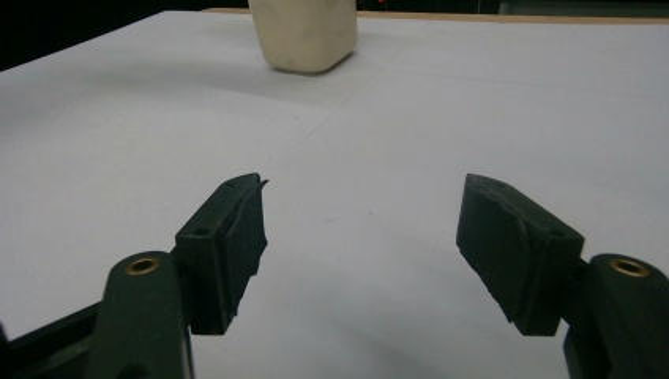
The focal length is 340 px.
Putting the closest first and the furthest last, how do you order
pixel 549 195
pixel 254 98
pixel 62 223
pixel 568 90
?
pixel 549 195 < pixel 62 223 < pixel 568 90 < pixel 254 98

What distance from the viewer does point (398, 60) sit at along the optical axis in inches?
12.89

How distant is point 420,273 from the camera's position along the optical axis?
0.149 metres

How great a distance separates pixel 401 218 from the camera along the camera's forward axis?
0.573 ft

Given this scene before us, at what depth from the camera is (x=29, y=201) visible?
0.229 m

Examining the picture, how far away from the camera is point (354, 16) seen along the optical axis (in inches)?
12.89

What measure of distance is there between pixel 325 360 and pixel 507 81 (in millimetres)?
251

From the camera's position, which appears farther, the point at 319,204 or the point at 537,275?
the point at 319,204

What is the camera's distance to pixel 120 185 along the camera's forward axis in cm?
23.1

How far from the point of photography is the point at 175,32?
512mm

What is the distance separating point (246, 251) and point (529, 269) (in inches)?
2.62

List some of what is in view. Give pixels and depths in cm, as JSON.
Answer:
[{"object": "cup", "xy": [305, 30], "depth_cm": 29.3}]

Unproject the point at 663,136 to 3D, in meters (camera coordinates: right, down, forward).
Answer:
(0.189, -0.031, 0.195)

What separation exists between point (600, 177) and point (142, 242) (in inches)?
9.71

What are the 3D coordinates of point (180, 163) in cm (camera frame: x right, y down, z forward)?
(-10.8, -1.9, 24.1)

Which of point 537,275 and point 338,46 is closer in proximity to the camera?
point 537,275

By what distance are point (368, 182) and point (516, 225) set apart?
12.5 centimetres

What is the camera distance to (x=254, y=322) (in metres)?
0.141
